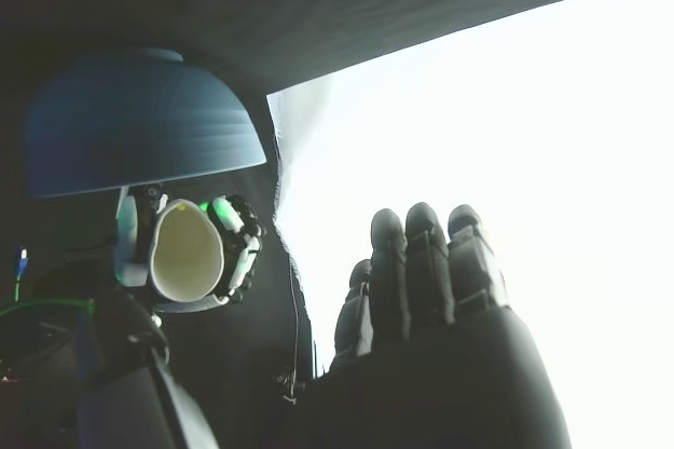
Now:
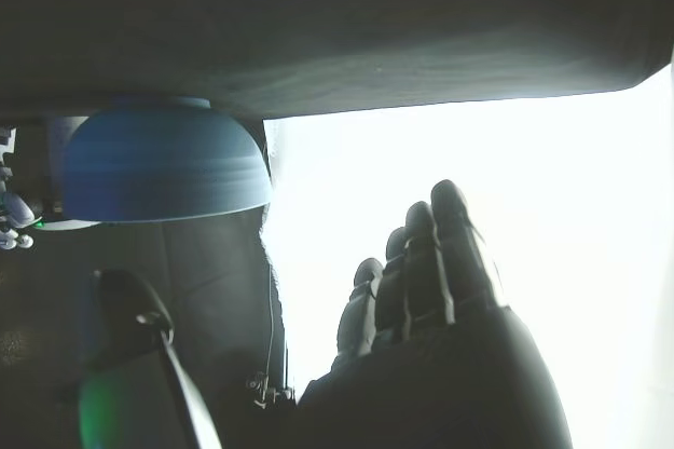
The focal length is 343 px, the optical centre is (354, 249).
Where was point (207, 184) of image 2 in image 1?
[179, 140]
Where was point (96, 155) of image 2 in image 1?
[53, 119]
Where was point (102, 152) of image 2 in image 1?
[59, 115]
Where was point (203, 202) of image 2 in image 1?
[175, 161]
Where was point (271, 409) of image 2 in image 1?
[302, 404]
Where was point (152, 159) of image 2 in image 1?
[113, 116]
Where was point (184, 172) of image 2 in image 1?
[151, 128]
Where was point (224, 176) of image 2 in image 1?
[200, 131]
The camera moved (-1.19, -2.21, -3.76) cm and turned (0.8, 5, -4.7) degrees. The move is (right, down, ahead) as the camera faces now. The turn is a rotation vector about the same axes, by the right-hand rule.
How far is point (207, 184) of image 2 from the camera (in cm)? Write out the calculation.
Same point in image 1: (179, 140)
Lens distortion: small
Corrected for the turn = (179, 140) rotated by (-0.8, -5, 4.7) degrees = (150, 124)
Parallax in y = 124 - 184 = -60 px
Pixels from centre = 124 - 249 = -125 px
Depth = (focal length * move down - pixels from centre * move ahead) / parallax = (343 * (-2.21) - (-125) * (-3.76)) / (-60) = (-758.03 - 470) / (-60) = -1228.03 / (-60) = 20.5 cm
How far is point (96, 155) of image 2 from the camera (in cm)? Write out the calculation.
Same point in image 1: (53, 119)
Lens distortion: too large to triangulate
Depth: about 18.8 cm
